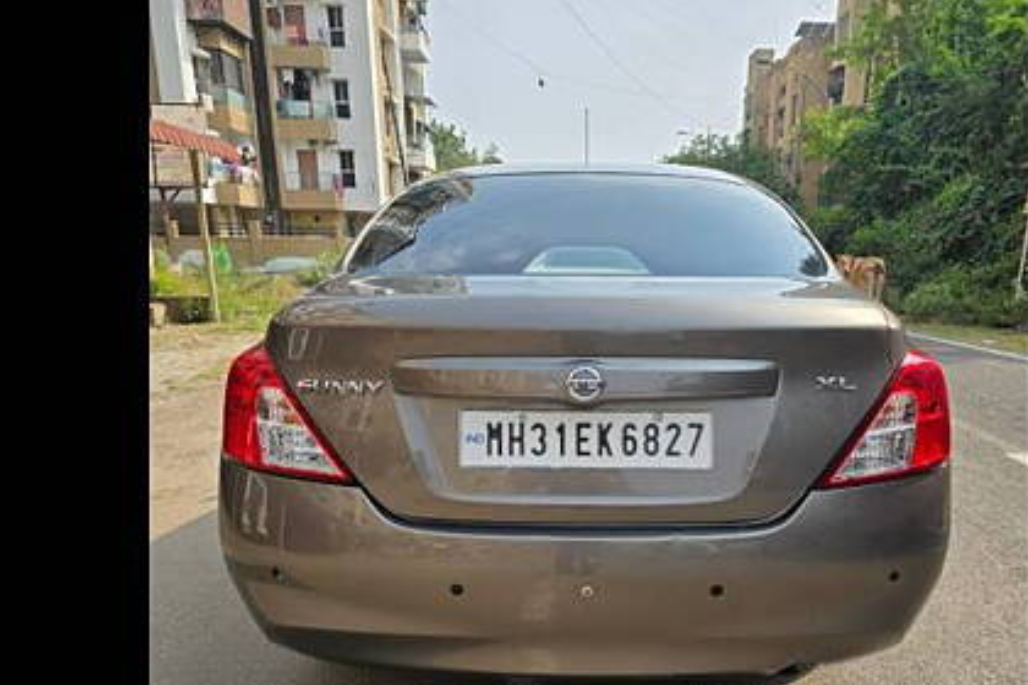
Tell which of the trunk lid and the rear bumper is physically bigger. Going by longest dimension, the larger of the rear bumper and the trunk lid is the rear bumper.
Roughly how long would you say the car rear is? The real-world length of the car rear comes to approximately 5.1 feet.
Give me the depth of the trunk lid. In this image, the depth of the trunk lid is roughly 6.6 feet.
